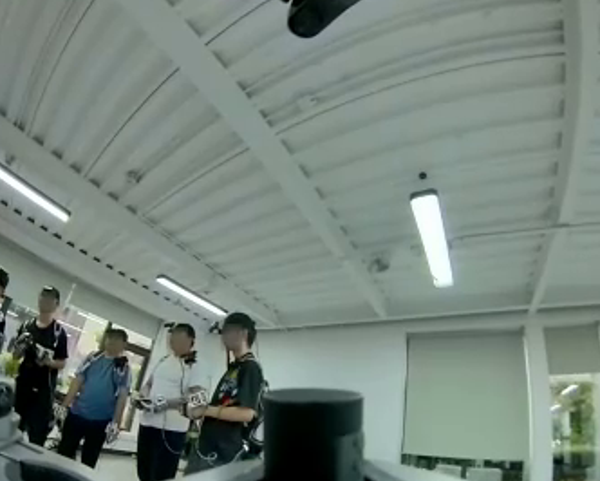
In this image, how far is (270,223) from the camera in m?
2.73

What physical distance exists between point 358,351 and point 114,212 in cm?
350.5

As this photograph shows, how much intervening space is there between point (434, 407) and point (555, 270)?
84.11 inches

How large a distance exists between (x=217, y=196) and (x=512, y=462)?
13.679ft

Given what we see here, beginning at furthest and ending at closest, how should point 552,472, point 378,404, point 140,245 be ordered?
1. point 140,245
2. point 378,404
3. point 552,472

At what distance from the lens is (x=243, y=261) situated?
3.35 m

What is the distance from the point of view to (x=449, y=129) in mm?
1659

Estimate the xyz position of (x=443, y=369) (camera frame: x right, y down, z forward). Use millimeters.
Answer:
(1832, 1543, 2889)

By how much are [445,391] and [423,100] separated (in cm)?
307.6

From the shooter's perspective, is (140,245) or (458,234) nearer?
(458,234)

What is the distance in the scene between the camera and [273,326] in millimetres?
4382

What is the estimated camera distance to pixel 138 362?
14.010 ft

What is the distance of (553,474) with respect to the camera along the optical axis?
1450mm

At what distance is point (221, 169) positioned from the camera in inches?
90.35

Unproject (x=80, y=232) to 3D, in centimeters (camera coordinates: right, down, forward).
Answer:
(-301.7, -28.9, 335.7)

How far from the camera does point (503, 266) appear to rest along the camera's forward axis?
8.124ft

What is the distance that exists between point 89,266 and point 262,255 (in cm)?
298.0

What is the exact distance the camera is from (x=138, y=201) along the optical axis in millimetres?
2744

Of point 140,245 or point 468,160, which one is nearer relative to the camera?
point 468,160

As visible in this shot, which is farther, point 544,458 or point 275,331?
point 275,331

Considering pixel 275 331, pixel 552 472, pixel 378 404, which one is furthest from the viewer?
pixel 275 331

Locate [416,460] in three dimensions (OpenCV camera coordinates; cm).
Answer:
(140.4, 252.2, 235.1)

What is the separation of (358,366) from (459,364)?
4.507ft
